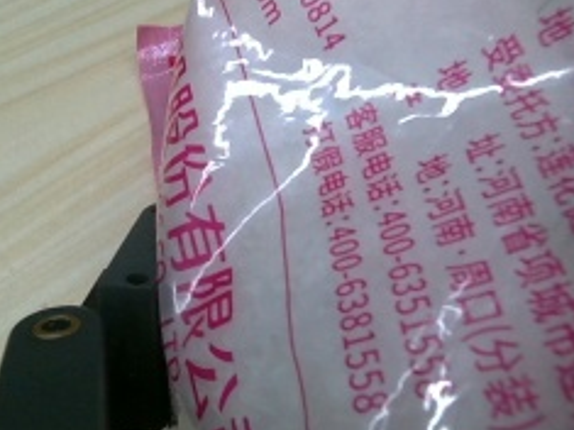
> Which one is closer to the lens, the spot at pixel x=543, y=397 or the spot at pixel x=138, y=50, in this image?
spot at pixel x=543, y=397
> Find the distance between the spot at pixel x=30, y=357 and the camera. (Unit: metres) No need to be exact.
0.06
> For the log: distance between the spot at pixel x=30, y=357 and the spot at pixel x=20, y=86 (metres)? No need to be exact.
0.11
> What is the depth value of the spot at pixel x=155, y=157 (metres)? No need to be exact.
0.13
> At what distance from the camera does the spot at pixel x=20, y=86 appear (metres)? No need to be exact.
0.15
